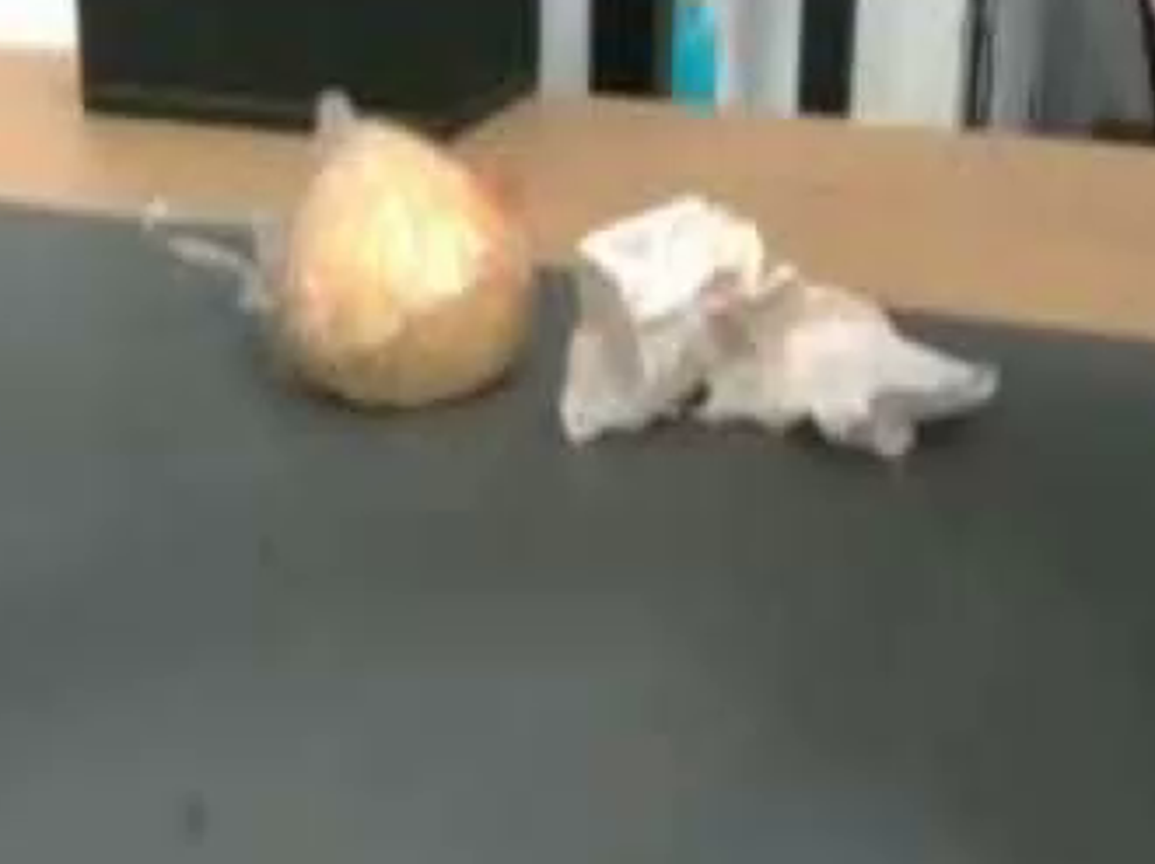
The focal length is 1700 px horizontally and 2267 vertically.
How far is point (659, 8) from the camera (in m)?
0.996
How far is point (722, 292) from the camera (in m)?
0.475
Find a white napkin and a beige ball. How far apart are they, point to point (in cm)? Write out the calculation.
White napkin: pixel (705, 327), depth ~ 47.7 cm
Beige ball: pixel (404, 302), depth ~ 49.7 cm
Difference across the image ~ 8.5 cm
Depth difference = 49.7 - 47.7 = 2.0 cm
Distance = sqrt(difference across the image**2 + depth difference**2) = sqrt(8.5**2 + 2.0**2) = 8.7 cm
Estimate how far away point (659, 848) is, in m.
0.331
